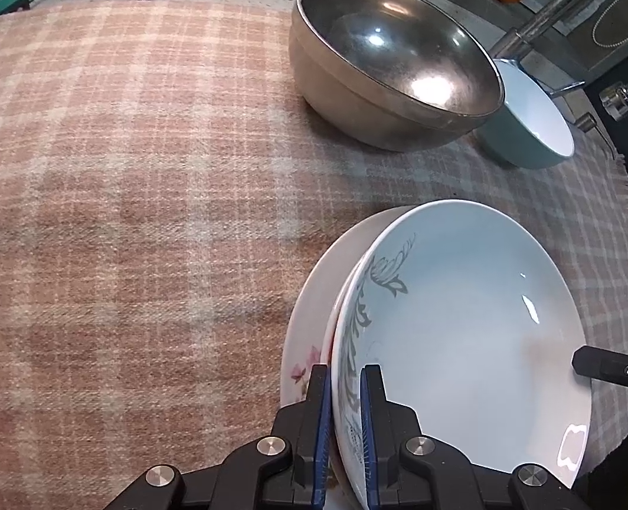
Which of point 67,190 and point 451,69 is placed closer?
point 67,190

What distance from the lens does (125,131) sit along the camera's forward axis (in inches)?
6.97

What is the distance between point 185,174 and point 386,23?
18.4 centimetres

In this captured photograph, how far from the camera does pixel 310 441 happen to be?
0.253 feet

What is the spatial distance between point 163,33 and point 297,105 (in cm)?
12.2

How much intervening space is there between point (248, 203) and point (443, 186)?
0.459ft

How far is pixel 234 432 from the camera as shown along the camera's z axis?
0.15m

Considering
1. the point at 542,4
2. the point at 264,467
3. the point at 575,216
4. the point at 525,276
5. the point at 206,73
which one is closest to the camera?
the point at 264,467

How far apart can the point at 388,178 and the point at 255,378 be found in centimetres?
14.7

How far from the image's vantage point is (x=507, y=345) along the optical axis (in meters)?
0.18

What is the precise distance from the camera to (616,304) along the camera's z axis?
0.31 m

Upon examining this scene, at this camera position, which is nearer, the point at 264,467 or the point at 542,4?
the point at 264,467

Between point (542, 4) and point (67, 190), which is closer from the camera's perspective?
point (67, 190)

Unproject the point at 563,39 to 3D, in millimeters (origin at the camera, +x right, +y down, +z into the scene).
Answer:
(497, -465, 519)

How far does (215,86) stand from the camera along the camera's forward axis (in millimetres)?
211

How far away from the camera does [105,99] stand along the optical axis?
0.18m

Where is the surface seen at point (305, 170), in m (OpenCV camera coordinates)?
(-0.005, -0.050, 0.208)

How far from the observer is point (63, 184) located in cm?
15.4

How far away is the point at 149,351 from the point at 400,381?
0.372 ft

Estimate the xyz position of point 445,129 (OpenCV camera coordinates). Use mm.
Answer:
(70, -70, 180)

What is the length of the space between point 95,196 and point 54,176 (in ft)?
0.10

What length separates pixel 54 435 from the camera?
0.12m

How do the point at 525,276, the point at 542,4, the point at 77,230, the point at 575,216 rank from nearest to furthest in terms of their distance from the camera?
the point at 77,230, the point at 525,276, the point at 575,216, the point at 542,4
